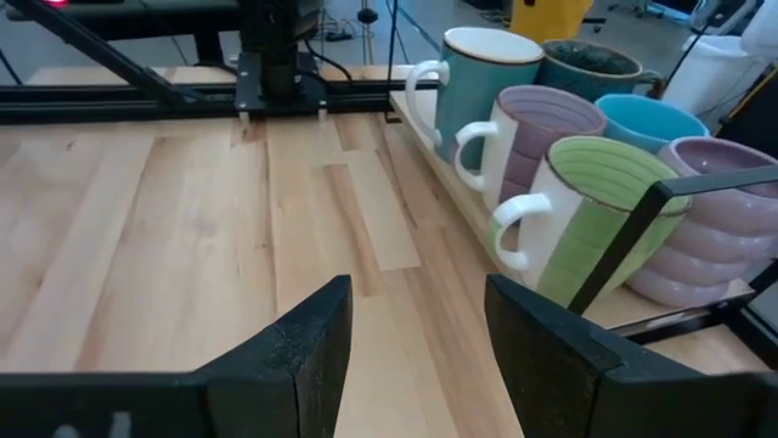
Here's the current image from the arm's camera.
how much further does the gripper need to advance to be level with the green mug located at (596,175)
a) 76.3 cm
b) 36.7 cm
c) 158.7 cm
d) 17.7 cm

d

Fingertips: closer than 67 cm to the blue-patterned white mug located at (490,59)?
a) No
b) Yes

b

what's the side-to-side gap from the fingers to the green mug located at (596,175)
a) 13.9 cm left
b) 13.9 cm right

b

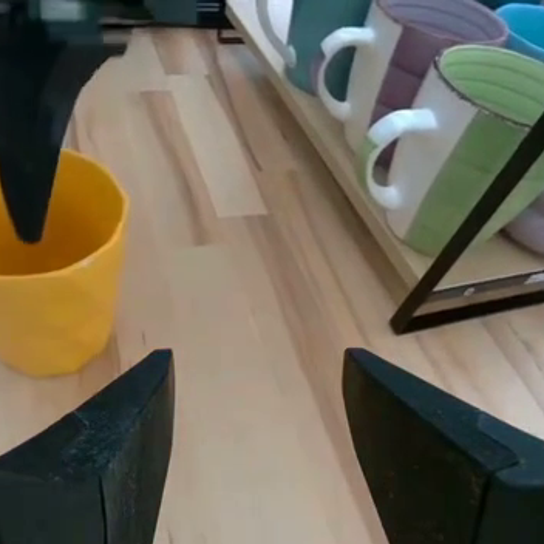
how much further does the gripper need to advance to be level with the green mug located at (490,84)
a) 14.2 cm
b) 9.3 cm
c) 21.7 cm

c

Fingertips: closer than 7 cm to the yellow mug located at (37,288)?
a) No
b) Yes

a

what's the side-to-side gap from the fingers to the green mug located at (490,84)
a) 14.9 cm right
b) 14.9 cm left

a

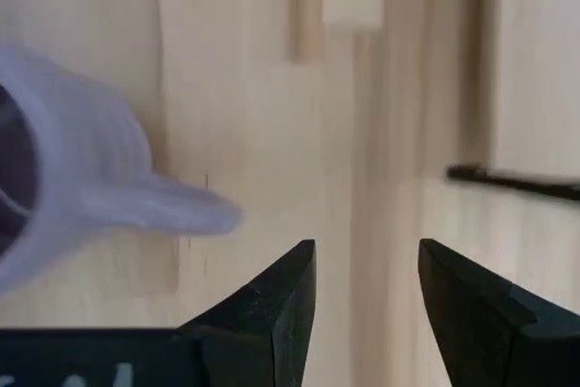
what's the side-to-side gap from the fingers to the mug located at (60,198)
a) 9.6 cm left
b) 9.6 cm right

a

